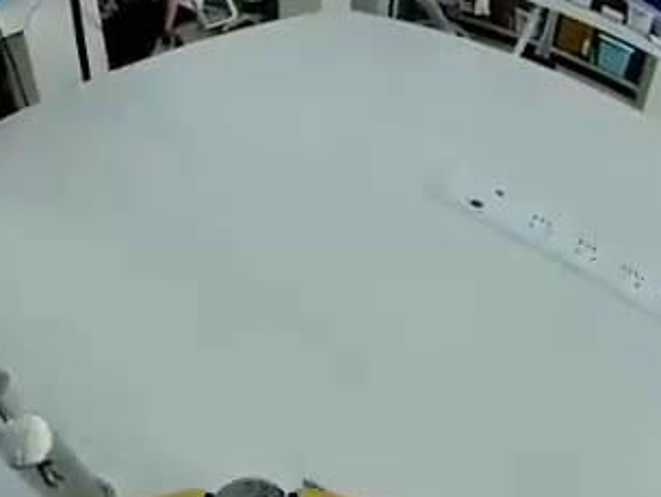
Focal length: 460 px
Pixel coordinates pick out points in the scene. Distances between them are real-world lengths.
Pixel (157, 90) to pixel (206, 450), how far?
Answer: 431 mm
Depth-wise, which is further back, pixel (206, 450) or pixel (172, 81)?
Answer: Pixel (172, 81)
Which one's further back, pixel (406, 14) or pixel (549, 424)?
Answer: Pixel (406, 14)
